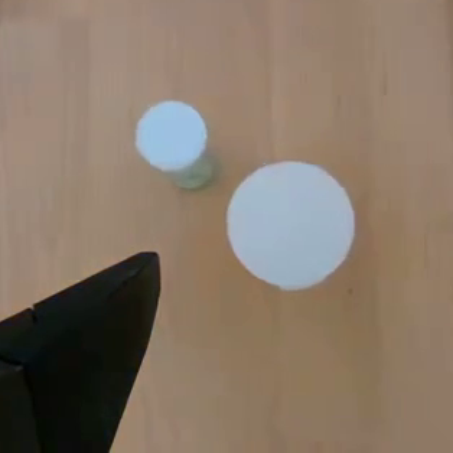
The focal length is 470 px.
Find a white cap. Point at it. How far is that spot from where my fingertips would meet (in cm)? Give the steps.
Where the fingertips would meet: at (312, 279), depth ≈ 11.0 cm
White cap: at (170, 126), depth ≈ 17.5 cm
Forward = object depth - fingertip depth = 17.5 - 11.0 = 6.5 cm
Right of the fingertips ≈ -4.7 cm
Down from the fingertips ≈ -4.6 cm
Distance = sqrt(forward^2 + right^2 + down^2) = sqrt(6.5^2 + (-4.7)^2 + (-4.6)^2) = 9.2 cm
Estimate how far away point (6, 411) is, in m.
0.06
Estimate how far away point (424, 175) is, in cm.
23.8
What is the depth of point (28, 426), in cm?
6.1
